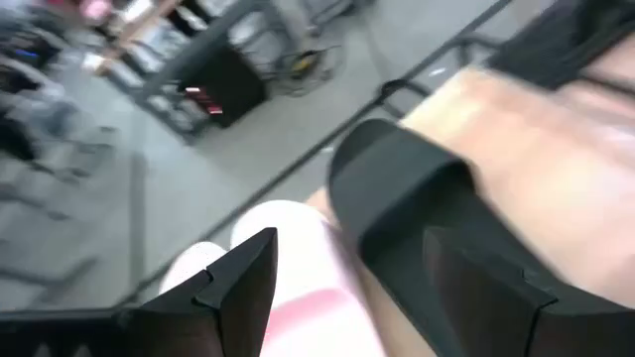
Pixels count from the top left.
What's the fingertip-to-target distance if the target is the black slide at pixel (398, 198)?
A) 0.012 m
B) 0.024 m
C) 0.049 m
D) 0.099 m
D
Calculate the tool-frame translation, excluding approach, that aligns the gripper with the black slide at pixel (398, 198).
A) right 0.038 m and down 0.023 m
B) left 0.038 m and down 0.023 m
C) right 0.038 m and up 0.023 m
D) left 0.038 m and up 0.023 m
A
